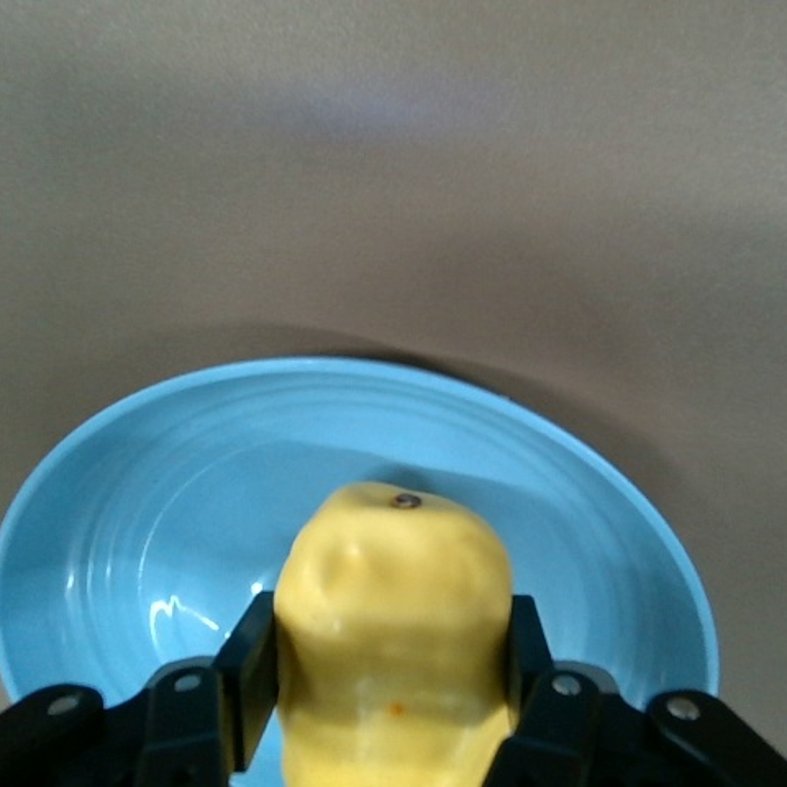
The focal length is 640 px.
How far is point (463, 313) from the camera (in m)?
0.155
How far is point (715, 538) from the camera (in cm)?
17.6
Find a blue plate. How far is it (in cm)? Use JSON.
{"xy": [127, 509], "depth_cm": 17.7}
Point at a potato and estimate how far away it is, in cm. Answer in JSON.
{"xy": [392, 633], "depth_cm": 13.3}
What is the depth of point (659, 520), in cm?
14.7
